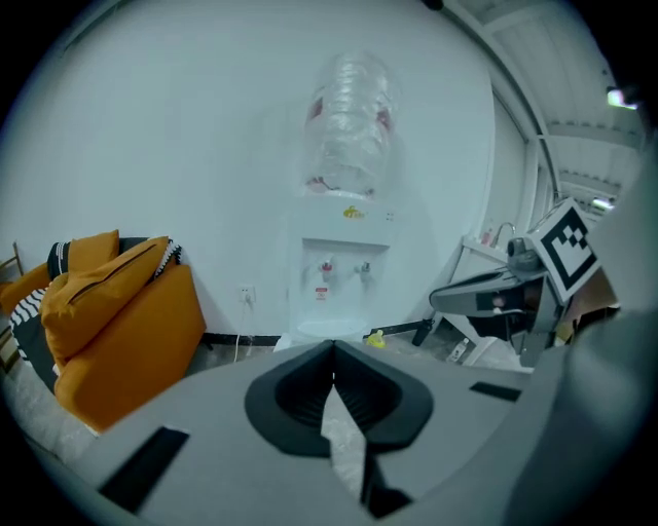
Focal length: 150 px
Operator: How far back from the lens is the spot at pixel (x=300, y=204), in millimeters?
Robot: 327
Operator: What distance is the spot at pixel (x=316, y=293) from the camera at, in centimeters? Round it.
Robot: 46
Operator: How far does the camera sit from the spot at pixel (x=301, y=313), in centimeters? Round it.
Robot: 47
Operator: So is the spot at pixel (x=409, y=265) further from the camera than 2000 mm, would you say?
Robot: Nope
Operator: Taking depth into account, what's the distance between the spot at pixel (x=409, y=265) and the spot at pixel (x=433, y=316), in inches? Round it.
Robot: 25
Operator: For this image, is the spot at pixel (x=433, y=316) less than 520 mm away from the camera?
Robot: Nope
